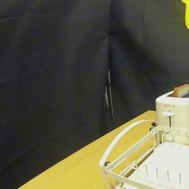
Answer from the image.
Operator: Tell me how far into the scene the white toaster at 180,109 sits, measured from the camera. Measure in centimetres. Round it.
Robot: 45cm
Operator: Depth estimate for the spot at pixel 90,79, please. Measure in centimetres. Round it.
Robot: 102cm
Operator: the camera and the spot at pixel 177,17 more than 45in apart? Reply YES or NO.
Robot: NO
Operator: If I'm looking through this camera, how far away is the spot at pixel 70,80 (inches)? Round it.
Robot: 38in
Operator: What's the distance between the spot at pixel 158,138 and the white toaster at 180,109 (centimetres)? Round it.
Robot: 13cm
